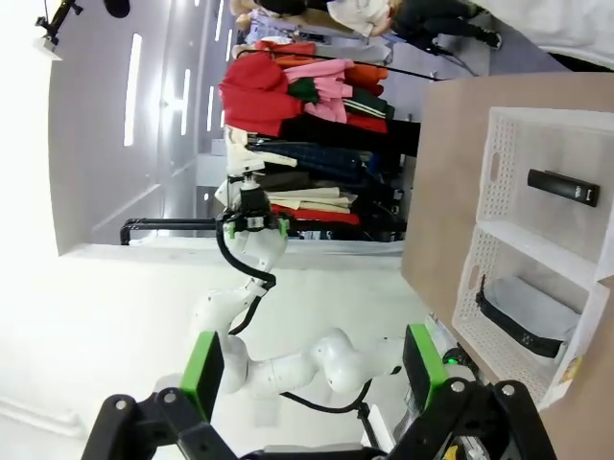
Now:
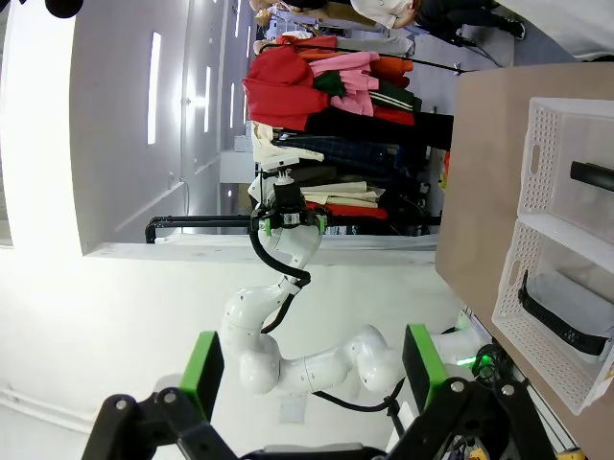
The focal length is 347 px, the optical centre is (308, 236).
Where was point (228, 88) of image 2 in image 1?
[207, 92]
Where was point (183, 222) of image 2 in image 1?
[157, 225]
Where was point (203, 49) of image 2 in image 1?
[183, 52]
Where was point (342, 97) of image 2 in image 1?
[315, 104]
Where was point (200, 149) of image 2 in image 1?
[176, 151]
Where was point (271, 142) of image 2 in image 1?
[246, 147]
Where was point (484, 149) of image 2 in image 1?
[448, 157]
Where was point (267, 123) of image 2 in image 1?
[241, 128]
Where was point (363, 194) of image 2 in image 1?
[335, 199]
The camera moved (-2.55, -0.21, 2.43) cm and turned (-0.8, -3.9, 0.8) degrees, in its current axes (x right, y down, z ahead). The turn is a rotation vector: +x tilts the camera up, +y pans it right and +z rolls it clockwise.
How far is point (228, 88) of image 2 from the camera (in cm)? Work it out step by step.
Match in image 1: (207, 92)
Lens distortion: too large to triangulate
Depth by eye: about 571.1 cm
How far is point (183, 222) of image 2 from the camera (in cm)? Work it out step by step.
Match in image 1: (157, 225)
Lens distortion: too large to triangulate
Depth by eye: about 214.3 cm
